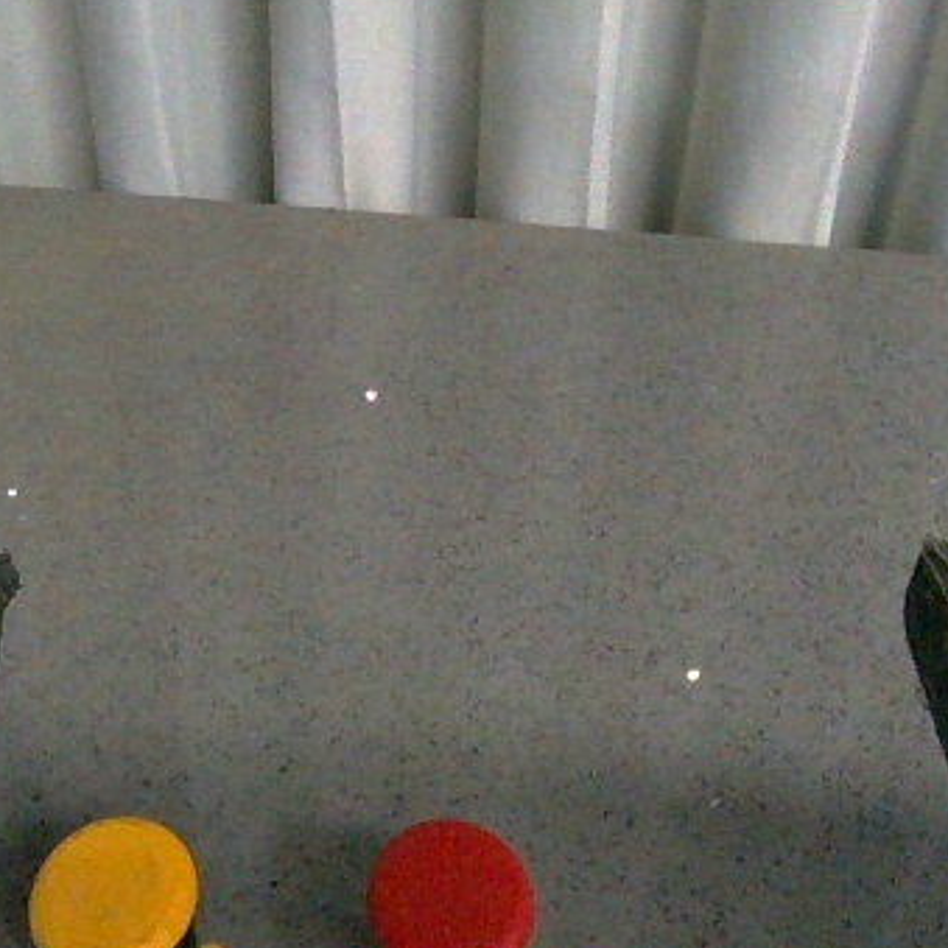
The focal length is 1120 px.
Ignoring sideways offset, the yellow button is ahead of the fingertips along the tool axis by 75 millimeters.
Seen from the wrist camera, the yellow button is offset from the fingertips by 60 millimeters left.
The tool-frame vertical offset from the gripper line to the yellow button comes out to 165 millimeters down.
